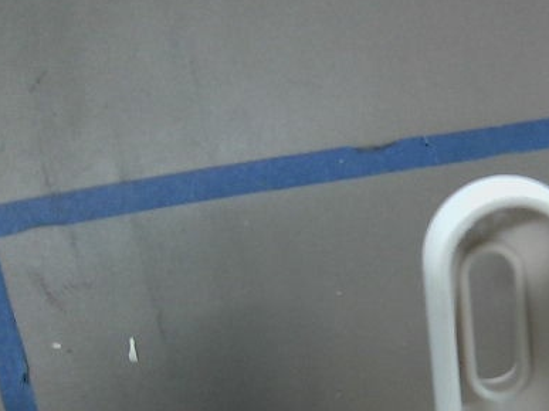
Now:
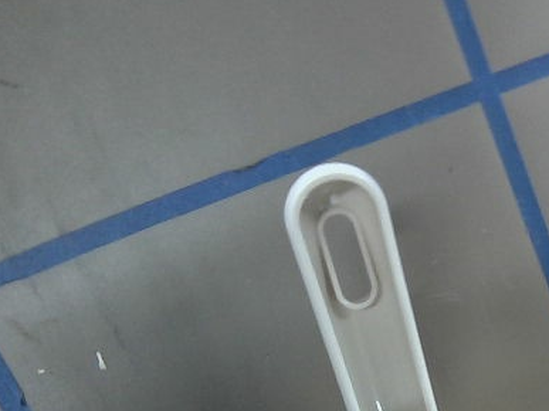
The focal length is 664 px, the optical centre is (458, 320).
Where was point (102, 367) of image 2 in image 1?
[132, 358]
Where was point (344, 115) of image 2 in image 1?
[510, 107]
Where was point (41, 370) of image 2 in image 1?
[57, 345]
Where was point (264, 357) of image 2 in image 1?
[334, 393]
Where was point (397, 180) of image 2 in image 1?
out of view
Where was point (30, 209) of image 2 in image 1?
[92, 140]
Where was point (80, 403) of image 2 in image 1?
[94, 397]
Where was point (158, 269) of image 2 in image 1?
[229, 252]
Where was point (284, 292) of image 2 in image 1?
[379, 316]
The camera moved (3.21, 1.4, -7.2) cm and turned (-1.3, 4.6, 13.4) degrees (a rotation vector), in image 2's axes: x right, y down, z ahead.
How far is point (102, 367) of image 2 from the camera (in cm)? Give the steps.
Same point in image 1: (132, 358)
Lens distortion: small
Corrected for the turn = (132, 358) rotated by (1.3, -4.6, -13.4) degrees = (81, 428)
Parallax in y = 428 - 367 = 61 px
Pixels from centre = 428 - 320 = 108 px
Depth = (focal length * move down - pixels from centre * move ahead) / parallax = (664 * 1.4 - 108 * (-7.2)) / 61 = (929.6 - (-777.6)) / 61 = 1707.2 / 61 = 28.0 cm
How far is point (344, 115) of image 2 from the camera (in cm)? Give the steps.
Same point in image 1: (510, 107)
Lens distortion: small
Corrected for the turn = (510, 107) rotated by (1.3, -4.6, -13.4) degrees = (404, 90)
Parallax in x = 404 - 344 = 60 px
Pixels from centre = 404 - 458 = -54 px
Depth = (focal length * move right - pixels from centre * move ahead) / parallax = (664 * 3.21 - (-54) * (-7.2)) / 60 = (2131.44 - 388.8) / 60 = 1742.64 / 60 = 29.0 cm
